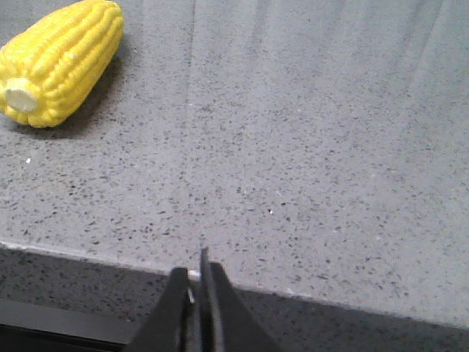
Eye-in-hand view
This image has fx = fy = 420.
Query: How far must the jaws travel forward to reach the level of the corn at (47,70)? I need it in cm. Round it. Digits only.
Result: 14
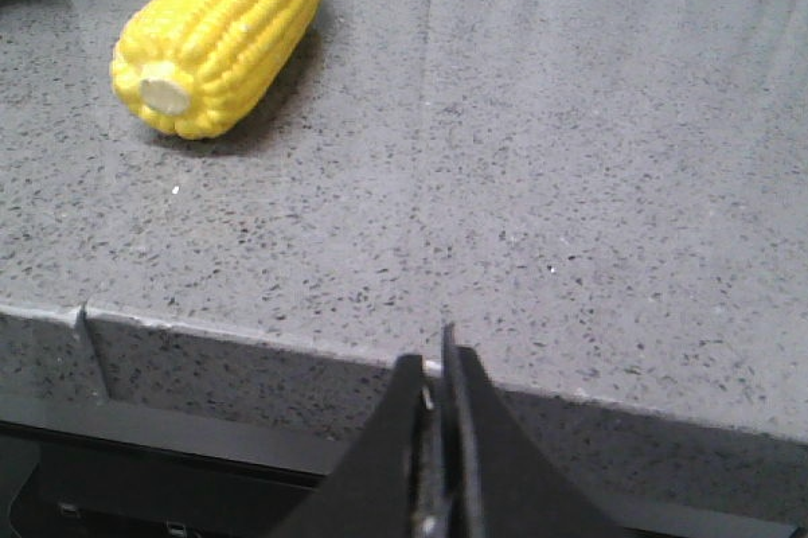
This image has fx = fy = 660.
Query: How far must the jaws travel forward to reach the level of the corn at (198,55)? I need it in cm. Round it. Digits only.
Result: 13
